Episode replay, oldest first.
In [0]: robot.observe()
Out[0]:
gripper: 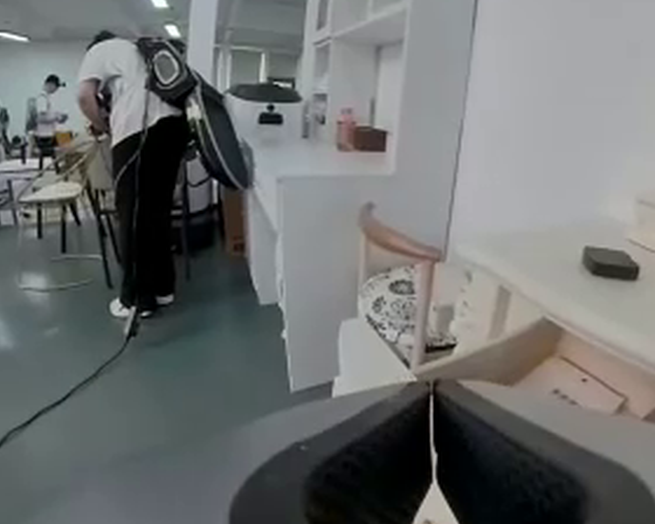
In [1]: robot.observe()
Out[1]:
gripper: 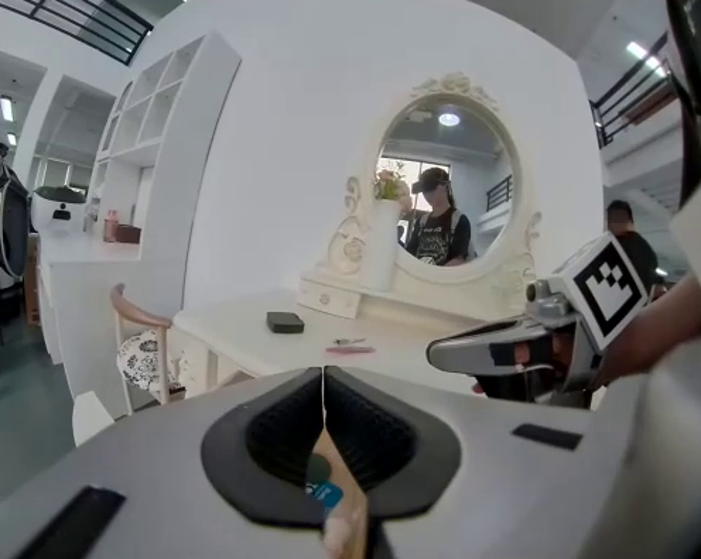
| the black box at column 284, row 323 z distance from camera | 0.386 metres |
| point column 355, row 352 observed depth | 0.383 metres |
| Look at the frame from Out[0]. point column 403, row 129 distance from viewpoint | 1.004 metres |
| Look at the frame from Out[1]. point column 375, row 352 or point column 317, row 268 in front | point column 375, row 352 |
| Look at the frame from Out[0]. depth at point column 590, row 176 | 0.634 metres |
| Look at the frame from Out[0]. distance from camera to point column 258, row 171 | 1.240 metres |
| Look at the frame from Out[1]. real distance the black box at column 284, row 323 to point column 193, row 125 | 1.013 metres |
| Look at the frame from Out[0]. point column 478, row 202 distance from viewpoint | 1.044 metres |
